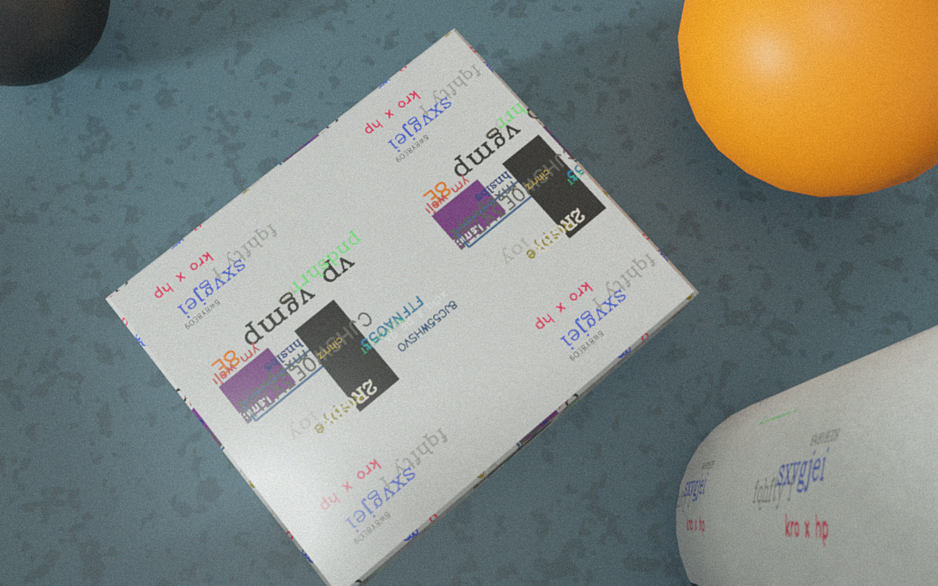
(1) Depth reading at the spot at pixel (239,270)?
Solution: 0.191m.
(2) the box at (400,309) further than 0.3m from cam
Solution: No.
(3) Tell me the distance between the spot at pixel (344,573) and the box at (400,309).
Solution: 0.050m.
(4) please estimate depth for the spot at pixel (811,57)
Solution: 0.172m.
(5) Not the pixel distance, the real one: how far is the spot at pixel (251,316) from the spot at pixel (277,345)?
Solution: 0.008m.
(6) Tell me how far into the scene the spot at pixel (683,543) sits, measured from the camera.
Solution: 0.194m.
